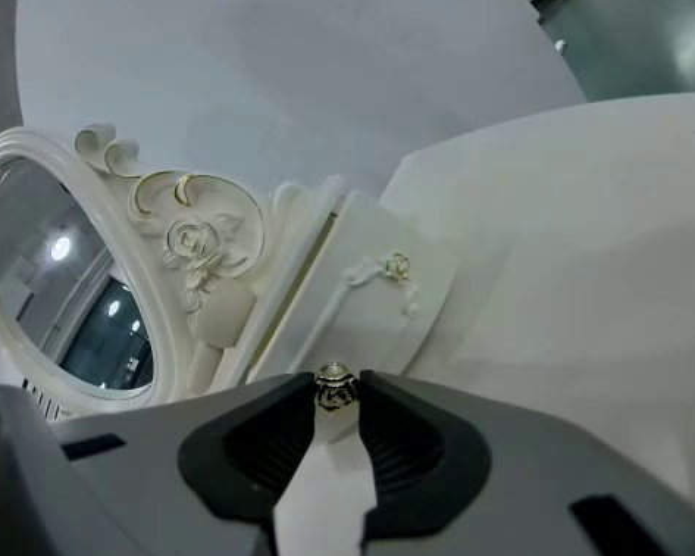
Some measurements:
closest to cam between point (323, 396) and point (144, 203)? point (323, 396)
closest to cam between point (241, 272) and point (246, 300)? point (246, 300)
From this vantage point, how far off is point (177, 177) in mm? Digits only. 202
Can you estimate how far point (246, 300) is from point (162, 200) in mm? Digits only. 167
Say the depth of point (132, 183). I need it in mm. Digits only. 185
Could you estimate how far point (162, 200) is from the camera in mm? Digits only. 207
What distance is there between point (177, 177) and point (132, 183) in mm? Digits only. 61
